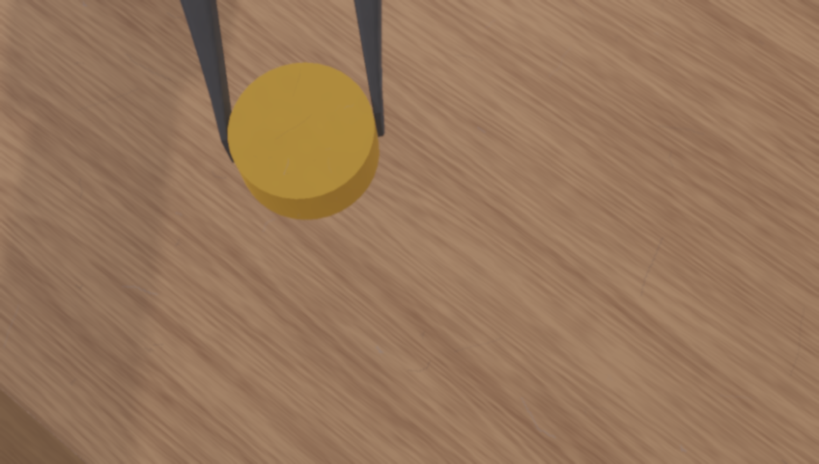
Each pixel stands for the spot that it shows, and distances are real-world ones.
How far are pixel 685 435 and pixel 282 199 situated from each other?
0.279 metres

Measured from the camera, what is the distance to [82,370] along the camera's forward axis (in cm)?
61.0

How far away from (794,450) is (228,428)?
0.859 ft

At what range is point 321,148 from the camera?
1.311 ft

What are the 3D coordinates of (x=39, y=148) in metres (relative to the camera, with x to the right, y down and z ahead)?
(-0.189, -0.043, 0.657)

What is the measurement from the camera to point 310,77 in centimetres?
40.7

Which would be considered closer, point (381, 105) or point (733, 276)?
point (381, 105)

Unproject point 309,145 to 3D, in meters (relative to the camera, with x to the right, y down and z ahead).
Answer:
(-0.031, -0.027, 0.400)

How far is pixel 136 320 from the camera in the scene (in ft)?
2.034

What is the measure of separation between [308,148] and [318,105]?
0.048ft

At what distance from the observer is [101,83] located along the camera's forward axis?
2.205 feet

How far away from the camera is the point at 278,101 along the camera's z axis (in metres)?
0.405

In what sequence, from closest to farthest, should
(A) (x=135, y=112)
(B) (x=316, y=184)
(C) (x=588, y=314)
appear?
(B) (x=316, y=184)
(C) (x=588, y=314)
(A) (x=135, y=112)

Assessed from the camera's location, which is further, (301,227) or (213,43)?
(301,227)

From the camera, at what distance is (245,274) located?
0.629m

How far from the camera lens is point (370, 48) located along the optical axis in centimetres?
41.1

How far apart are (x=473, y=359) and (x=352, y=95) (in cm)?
23.6
